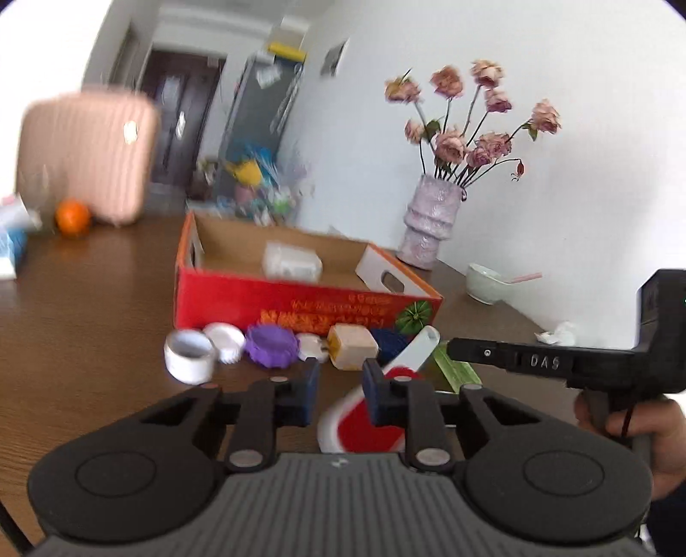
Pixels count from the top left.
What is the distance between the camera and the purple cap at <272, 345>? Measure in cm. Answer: 29.2 centimeters
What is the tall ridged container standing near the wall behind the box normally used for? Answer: It is a vase, normally used for holding flowers.
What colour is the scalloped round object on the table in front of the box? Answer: The scalloped round object is purple.
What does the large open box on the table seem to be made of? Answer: Printed cardboard
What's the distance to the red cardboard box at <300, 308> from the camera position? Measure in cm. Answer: 33.1 centimeters
